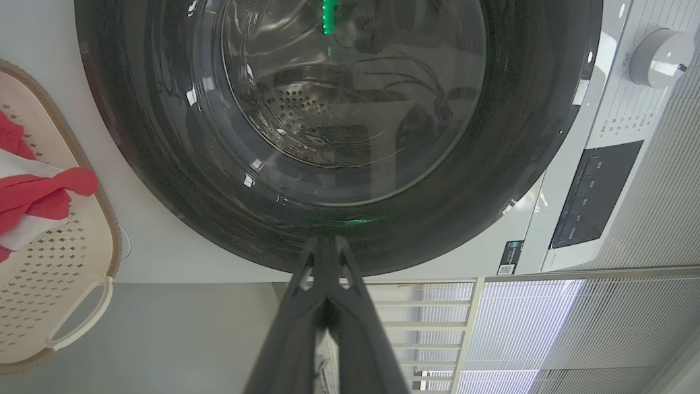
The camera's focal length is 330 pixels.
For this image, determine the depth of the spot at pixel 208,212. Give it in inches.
16 inches

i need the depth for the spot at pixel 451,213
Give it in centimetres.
41 centimetres

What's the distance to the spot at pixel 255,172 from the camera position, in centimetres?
42 centimetres

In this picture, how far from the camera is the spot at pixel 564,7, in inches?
11 inches

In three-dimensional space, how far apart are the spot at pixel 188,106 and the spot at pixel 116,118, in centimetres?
8 centimetres

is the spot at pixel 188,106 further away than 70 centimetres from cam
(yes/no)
No

